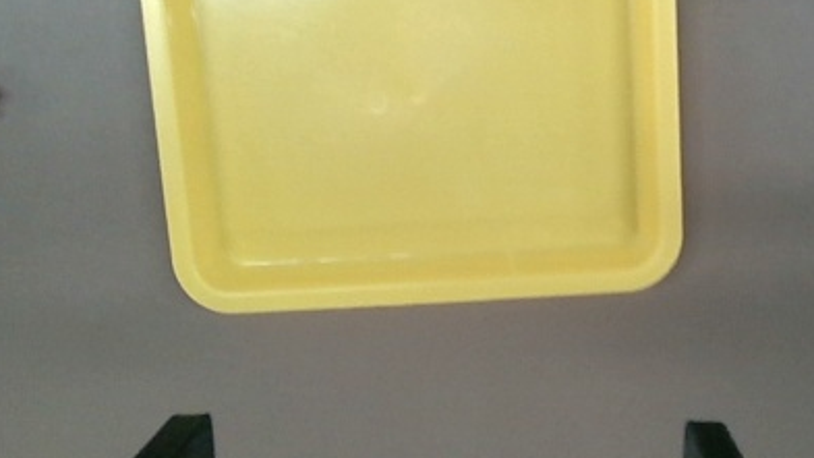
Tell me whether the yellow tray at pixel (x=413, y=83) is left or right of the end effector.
Left.
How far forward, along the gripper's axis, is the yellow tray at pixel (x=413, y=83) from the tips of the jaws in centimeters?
37.9cm.
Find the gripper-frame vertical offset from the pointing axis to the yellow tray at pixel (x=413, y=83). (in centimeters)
5.6cm up.
